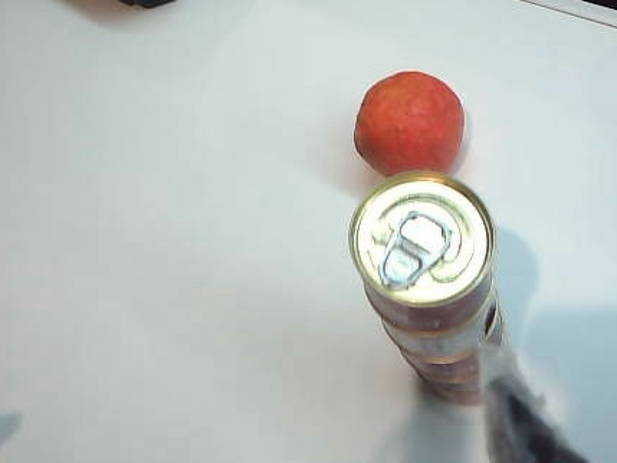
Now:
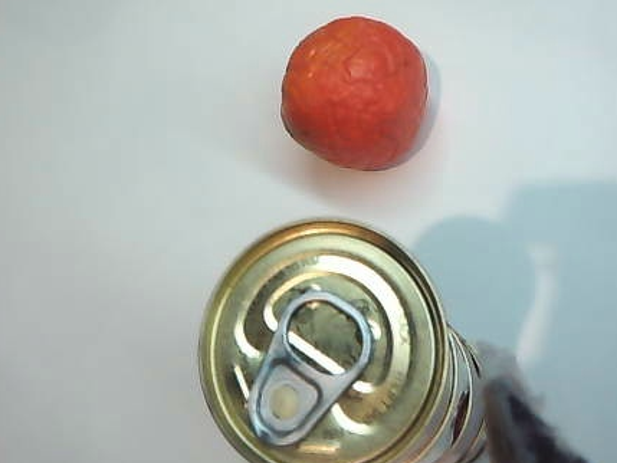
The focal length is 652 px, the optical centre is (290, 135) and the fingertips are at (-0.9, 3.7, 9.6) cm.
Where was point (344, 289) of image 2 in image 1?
[436, 212]
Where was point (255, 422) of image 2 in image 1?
[382, 277]
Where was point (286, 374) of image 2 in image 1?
[400, 253]
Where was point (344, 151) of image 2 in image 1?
[402, 166]
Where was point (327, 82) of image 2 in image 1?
[394, 115]
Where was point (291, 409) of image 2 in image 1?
[403, 271]
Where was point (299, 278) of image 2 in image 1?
[408, 205]
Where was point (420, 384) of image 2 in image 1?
[476, 264]
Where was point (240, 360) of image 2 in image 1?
[373, 245]
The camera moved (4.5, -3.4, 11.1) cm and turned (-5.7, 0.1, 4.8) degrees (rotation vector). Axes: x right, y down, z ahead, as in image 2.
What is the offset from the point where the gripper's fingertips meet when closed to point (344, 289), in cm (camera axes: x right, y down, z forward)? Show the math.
In image 1: (436, 212)
Lens distortion: small
Without the rotation = (436, 212) rotated by (5.7, -0.1, -4.8) degrees = (437, 135)
Disparity in y = 135 - 289 = -154 px
Pixels from centre = 135 - 135 = 0 px
Depth = (focal length * move down - pixels from centre * move ahead) / disparity = (652 * (-3.4) - 0 * 11.1) / (-154) = (-2216.8 - 0) / (-154) = -2216.8 / (-154) = 14.4 cm
Right of the camera = (x - centre x) * depth / focal length = (344 - 290) * 14.4 / 652 = 1.2 cm
Down from the camera = (y - centre y) * depth / focal length = (289 - 135) * 14.4 / 652 = 3.4 cm
Offset = (right, down, depth) - fingertips = (1.2, 3.4, 14.4) - (-0.9, 3.7, 9.6) = (2.1, -0.3, 4.8) cm
Between the fingers? no
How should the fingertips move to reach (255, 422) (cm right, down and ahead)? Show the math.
In image 1: (382, 277)
Lens distortion: small
Without the rotation = (382, 277) rotated by (5.7, -0.1, -4.8) degrees = (388, 202)
Disparity in y = 202 - 422 = -220 px
Pixels from centre = 202 - 135 = 67 px
Depth = (focal length * move down - pixels from centre * move ahead) / disparity = (652 * (-3.4) - 67 * 11.1) / (-220) = (-2216.8 - 743.7) / (-220) = -2960.5 / (-220) = 13.5 cm
Right of the camera = (x - centre x) * depth / focal length = (255 - 290) * 13.5 / 652 = -0.7 cm
Down from the camera = (y - centre y) * depth / focal length = (422 - 135) * 13.5 / 652 = 5.9 cm
Offset = (right, down, depth) - fingertips = (-0.7, 5.9, 13.5) - (-0.9, 3.7, 9.6) = (0.2, 2.2, 3.9) cm
Between the fingers? no
